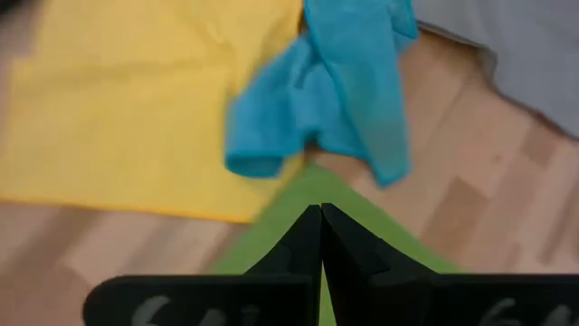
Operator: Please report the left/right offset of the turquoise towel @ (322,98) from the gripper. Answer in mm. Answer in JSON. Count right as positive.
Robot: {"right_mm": 20}
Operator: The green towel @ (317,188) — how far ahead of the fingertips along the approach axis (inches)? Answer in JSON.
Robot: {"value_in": 6.9}
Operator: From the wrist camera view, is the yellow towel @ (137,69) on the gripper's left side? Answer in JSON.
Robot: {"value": true}
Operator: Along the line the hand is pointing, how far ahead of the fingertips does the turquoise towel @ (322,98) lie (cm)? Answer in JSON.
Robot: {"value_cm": 20.5}
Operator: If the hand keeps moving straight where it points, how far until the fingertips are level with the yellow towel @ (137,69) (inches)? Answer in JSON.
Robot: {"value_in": 9.1}
